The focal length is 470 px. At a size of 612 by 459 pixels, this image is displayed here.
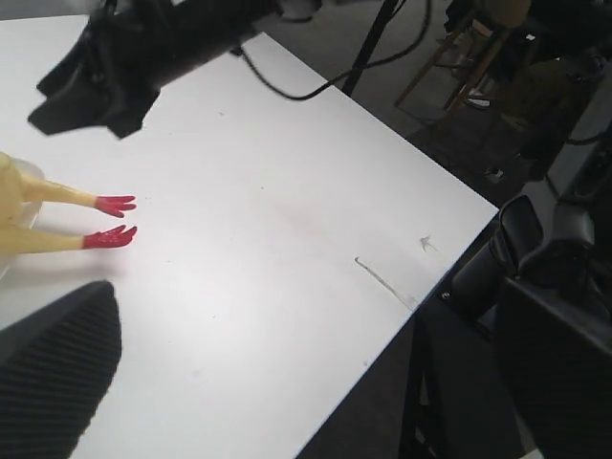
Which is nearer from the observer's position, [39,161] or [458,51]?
[39,161]

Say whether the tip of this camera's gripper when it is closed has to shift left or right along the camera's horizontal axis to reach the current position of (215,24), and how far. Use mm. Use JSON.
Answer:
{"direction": "left", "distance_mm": 56}

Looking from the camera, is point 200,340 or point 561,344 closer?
point 561,344

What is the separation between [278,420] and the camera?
0.413m

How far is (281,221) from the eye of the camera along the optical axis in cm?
58.6

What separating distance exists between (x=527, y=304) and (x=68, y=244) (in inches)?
15.07

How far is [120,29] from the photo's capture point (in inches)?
11.41

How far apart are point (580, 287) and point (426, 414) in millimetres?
200

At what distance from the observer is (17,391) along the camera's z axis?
3.17 inches

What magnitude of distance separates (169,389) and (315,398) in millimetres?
132

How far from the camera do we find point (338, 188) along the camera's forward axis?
2.211ft

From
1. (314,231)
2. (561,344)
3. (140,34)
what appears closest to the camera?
(561,344)

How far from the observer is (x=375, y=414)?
45.4 centimetres

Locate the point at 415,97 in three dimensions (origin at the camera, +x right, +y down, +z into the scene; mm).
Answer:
(675, -676, 2866)

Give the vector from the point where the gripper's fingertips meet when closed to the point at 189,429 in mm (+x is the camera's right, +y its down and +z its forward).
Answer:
(-93, 146, 261)

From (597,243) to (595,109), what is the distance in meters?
0.128

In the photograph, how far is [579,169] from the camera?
1.433ft

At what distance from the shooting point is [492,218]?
772 mm

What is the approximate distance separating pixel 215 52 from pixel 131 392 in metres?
0.275

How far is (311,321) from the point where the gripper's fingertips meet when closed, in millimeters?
387

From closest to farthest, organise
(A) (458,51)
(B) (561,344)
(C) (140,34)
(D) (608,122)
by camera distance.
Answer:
(B) (561,344)
(C) (140,34)
(D) (608,122)
(A) (458,51)

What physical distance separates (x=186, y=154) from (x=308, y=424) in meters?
0.355

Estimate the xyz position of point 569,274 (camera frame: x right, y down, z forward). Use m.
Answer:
(0.260, 0.065, 0.467)

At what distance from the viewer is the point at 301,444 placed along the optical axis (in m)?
0.406

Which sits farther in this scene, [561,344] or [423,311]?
[423,311]

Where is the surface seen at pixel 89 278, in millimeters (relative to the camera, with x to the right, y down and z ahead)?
(-198, 65, 437)

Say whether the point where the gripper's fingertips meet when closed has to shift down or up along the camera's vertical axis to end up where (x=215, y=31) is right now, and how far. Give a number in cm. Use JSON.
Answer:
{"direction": "up", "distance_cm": 14.2}
